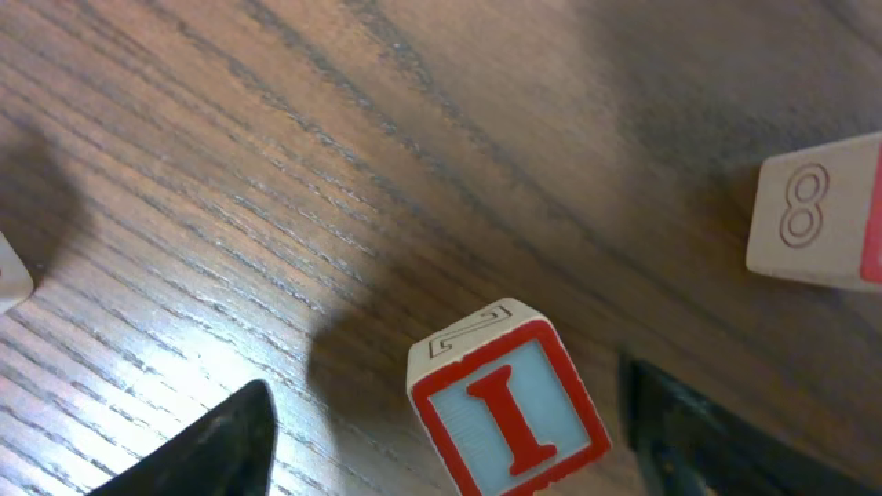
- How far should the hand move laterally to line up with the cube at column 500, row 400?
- 1.2 centimeters right, roughly.
